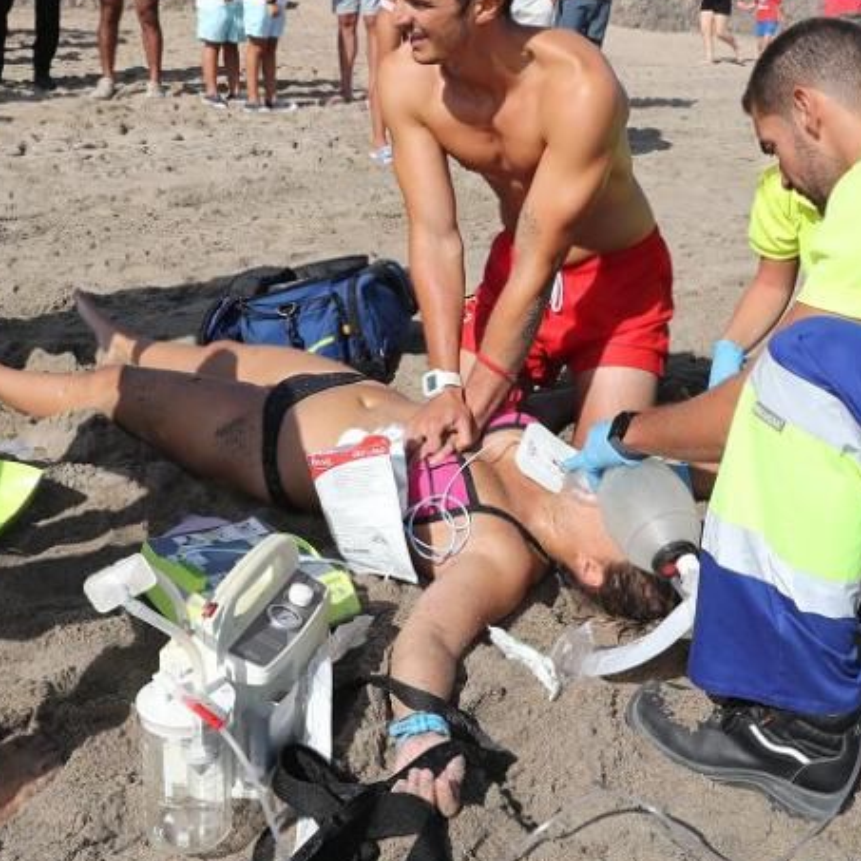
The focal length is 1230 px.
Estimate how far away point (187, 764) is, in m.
1.974
